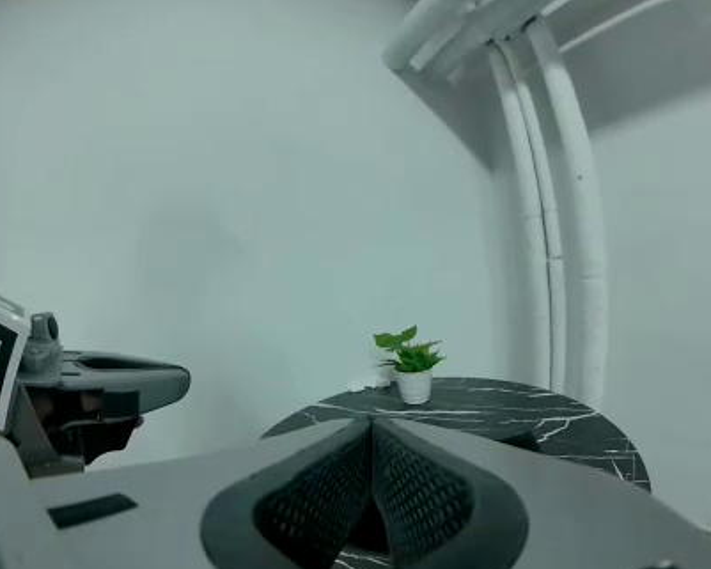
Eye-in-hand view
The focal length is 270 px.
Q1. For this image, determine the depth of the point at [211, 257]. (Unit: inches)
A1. 27.5in

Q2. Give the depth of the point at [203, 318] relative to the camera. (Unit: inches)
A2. 27.0in

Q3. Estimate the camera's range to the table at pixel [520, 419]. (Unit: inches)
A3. 19.7in

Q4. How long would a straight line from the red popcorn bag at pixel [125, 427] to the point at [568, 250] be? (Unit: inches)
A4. Not in frame

